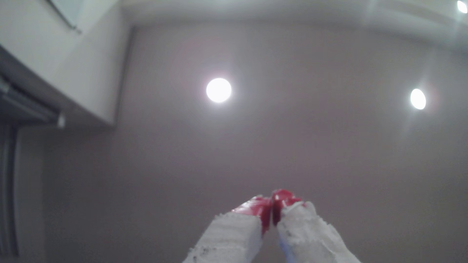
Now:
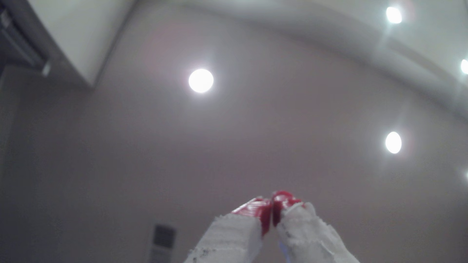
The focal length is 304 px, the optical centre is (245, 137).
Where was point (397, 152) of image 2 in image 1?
[423, 107]
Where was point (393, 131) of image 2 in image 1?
[415, 88]
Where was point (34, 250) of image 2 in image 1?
out of view
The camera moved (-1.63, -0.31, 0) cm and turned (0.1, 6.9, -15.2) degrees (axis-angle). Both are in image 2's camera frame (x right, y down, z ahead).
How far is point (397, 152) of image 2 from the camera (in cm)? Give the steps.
Match in image 1: (423, 107)
Lens distortion: too large to triangulate
Depth ≈ 100.3 cm
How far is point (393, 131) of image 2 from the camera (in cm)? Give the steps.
Match in image 1: (415, 88)
Lens distortion: too large to triangulate
Depth ≈ 101.5 cm
